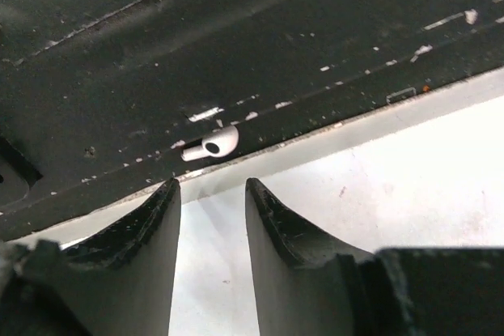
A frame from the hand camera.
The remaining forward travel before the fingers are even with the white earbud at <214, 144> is 20 mm.
